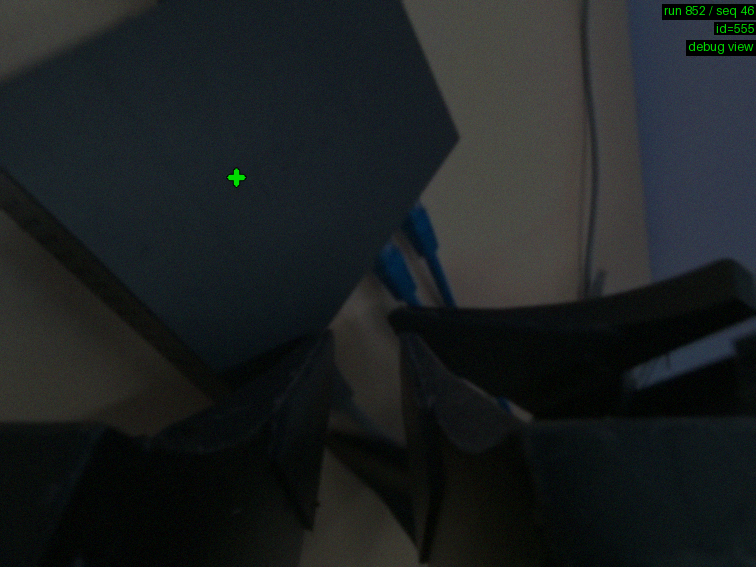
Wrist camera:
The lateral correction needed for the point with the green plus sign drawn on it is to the left.
